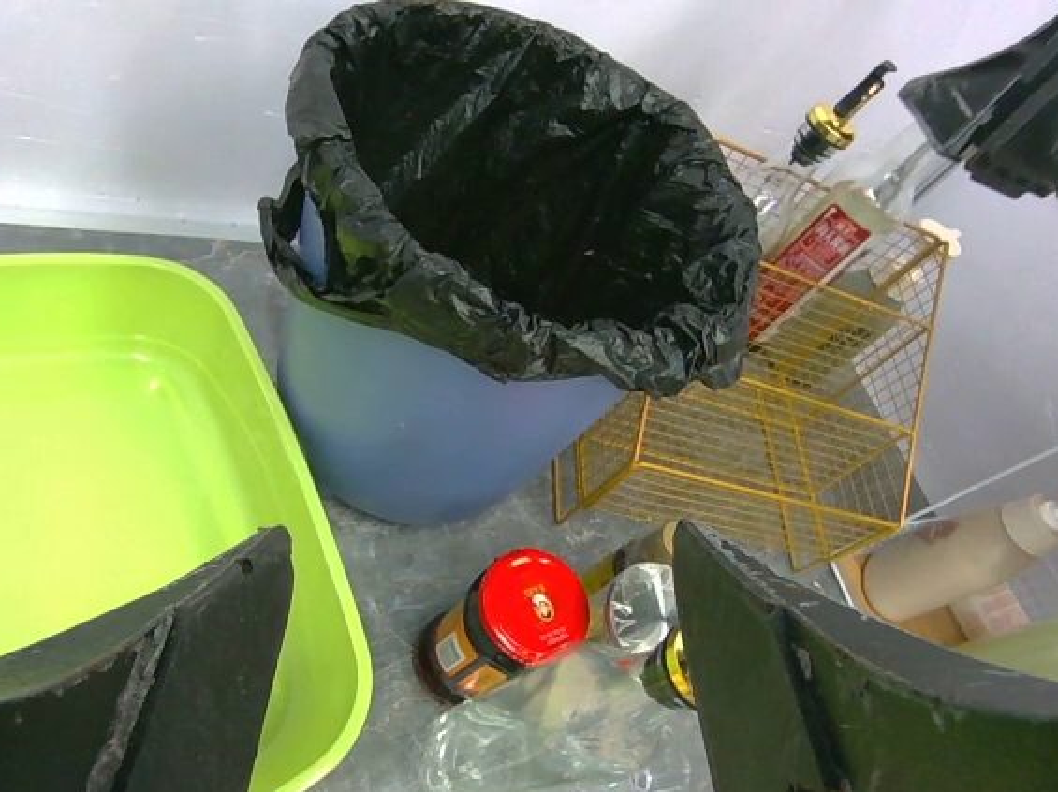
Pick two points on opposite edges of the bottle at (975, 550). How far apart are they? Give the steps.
True span: about 6.2 cm
Endpoints: (963, 516), (989, 588)
Span in pixels = sqrt((989 - 963)^2 + (588 - 516)^2) = 77 px
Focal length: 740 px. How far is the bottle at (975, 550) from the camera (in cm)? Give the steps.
Distance = focal length * true span / span in pixels = 740 * 6.2 / 77 = 59.6 cm
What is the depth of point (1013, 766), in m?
0.052
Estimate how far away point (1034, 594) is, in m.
0.704
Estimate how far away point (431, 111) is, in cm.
45.2
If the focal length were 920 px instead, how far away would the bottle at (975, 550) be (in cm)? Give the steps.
Distance = focal length * true span / span in pixels = 920 * 6.2 / 77 = 74.1 cm
